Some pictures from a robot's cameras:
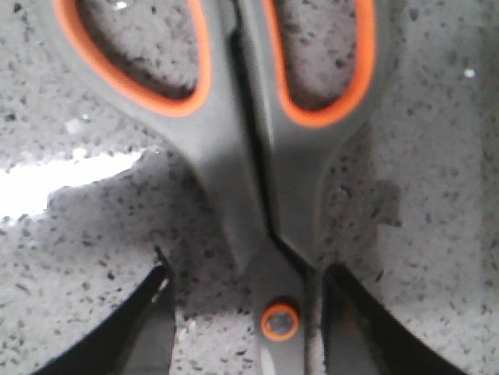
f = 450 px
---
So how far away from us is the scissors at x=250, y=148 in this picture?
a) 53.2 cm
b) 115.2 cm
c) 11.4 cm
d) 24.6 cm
c
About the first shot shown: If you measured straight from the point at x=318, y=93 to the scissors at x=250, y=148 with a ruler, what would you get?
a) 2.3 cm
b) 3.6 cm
a
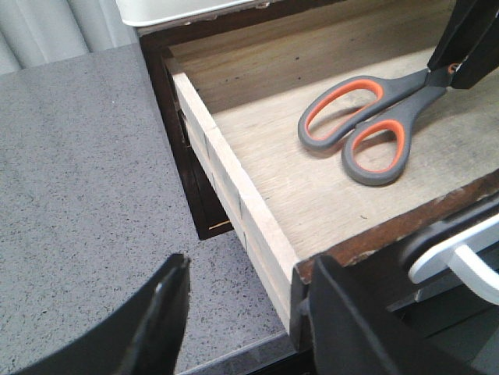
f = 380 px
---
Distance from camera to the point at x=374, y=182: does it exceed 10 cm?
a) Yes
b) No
a
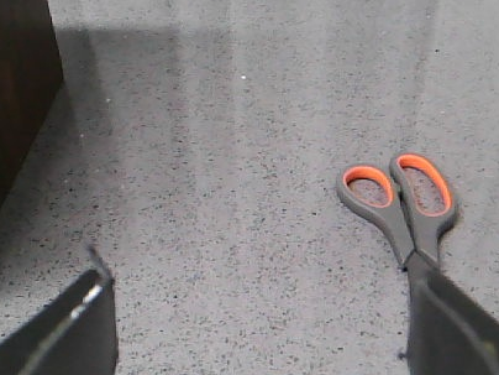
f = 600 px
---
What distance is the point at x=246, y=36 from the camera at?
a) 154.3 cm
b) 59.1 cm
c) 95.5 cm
b
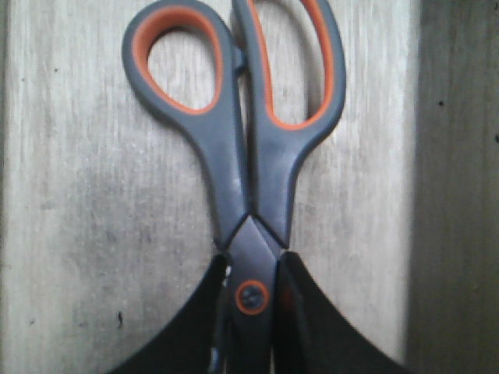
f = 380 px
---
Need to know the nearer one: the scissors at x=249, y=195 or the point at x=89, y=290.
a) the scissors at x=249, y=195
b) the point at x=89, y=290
a
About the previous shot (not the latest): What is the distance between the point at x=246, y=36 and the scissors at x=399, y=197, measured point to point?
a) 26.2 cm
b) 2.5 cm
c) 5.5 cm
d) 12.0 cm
a
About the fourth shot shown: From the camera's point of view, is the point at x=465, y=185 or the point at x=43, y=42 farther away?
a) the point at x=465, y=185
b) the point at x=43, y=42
a
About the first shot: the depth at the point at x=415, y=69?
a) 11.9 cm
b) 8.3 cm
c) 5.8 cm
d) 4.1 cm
a
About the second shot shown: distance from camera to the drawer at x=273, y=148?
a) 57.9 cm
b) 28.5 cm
b
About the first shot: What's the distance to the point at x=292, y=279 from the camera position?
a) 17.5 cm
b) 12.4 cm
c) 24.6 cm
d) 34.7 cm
b
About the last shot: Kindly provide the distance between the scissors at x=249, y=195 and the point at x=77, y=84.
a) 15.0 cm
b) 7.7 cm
b
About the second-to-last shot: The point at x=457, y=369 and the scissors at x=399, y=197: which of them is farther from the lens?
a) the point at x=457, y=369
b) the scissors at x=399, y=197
b
